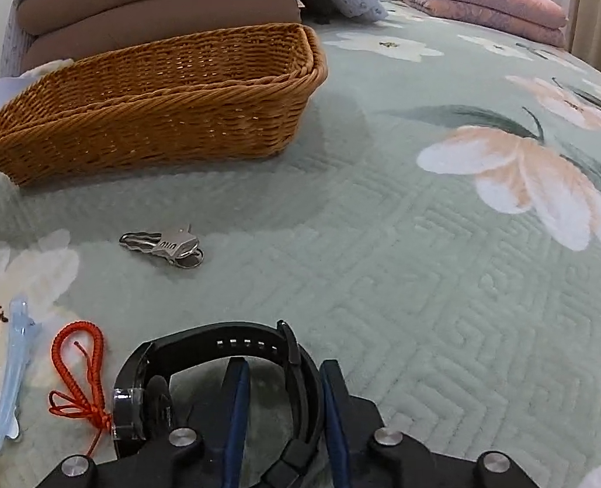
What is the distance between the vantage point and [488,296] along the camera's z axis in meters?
0.152

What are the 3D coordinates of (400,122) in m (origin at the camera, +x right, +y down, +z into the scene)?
(0.083, -0.102, 0.279)

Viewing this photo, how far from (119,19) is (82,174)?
0.527 m

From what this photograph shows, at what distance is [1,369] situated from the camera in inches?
4.78

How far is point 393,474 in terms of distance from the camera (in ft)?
0.203

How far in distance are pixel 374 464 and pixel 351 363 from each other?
0.213ft

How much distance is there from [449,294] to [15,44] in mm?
913

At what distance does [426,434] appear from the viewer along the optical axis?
10.9 cm

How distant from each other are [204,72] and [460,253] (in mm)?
283

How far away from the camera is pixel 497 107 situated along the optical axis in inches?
12.93

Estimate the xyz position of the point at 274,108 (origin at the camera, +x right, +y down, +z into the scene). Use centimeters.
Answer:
(-1.4, -7.6, 19.1)

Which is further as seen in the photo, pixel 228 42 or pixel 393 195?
pixel 228 42

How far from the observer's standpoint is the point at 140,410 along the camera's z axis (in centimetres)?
7.8

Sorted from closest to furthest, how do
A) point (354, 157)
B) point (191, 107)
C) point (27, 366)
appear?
point (27, 366), point (191, 107), point (354, 157)

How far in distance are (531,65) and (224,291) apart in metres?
0.775

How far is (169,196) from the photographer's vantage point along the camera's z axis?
0.686 ft

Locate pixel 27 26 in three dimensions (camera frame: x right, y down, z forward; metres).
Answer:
(-0.562, -0.486, 0.489)

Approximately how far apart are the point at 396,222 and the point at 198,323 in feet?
0.374

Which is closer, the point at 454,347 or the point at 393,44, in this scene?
the point at 454,347

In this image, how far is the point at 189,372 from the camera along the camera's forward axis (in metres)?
0.126

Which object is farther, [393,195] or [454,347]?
[393,195]

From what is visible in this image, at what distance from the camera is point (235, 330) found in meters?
0.113

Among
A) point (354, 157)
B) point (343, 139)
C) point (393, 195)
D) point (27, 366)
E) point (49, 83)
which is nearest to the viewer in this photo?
point (27, 366)
